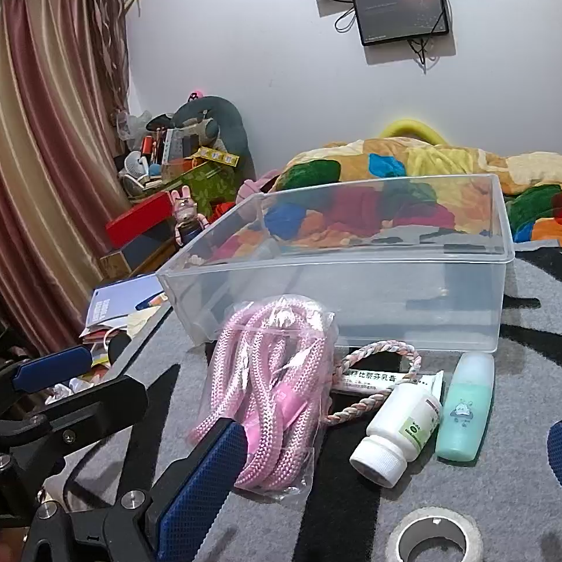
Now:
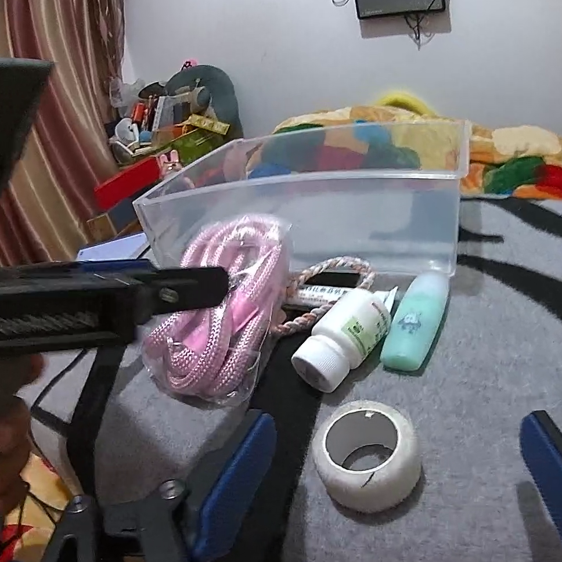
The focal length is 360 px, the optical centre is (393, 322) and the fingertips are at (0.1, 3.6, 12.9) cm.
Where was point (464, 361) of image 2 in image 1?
[513, 448]
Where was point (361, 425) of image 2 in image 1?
[428, 528]
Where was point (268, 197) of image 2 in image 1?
[304, 273]
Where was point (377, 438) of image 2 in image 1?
[440, 533]
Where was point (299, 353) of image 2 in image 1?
[357, 455]
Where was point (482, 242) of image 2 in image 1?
[519, 308]
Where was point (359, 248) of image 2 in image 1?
[397, 320]
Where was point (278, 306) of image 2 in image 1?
[326, 395]
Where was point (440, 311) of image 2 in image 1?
[489, 397]
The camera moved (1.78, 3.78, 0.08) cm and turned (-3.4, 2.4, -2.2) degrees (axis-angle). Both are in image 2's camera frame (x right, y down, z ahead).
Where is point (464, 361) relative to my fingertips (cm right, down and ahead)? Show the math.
Same point in image 1: (513, 448)
Lens distortion: too large to triangulate
Depth ≈ 17.6 cm
Right of the camera = (x - centre x) · depth / focal length = (464 - 393) · 17.6 / 360 = 3.5 cm
Down from the camera = (y - centre y) · depth / focal length = (361 - 322) · 17.6 / 360 = 1.9 cm
Offset = (right, down, depth) - fingertips = (3.5, 1.9, 17.6) - (0.1, 3.6, 12.9) = (3.4, -1.7, 4.7) cm
If I closed now, would that point be between the fingertips? no
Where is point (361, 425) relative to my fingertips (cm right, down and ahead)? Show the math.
Same point in image 1: (428, 528)
Lens distortion: too large to triangulate
Depth ≈ 13.7 cm
Right of the camera = (x - centre x) · depth / focal length = (361 - 393) · 13.7 / 360 = -1.2 cm
Down from the camera = (y - centre y) · depth / focal length = (425 - 322) · 13.7 / 360 = 3.9 cm
Offset = (right, down, depth) - fingertips = (-1.2, 3.9, 13.7) - (0.1, 3.6, 12.9) = (-1.3, 0.3, 0.8) cm
If I closed now, would that point be between the fingertips? maybe
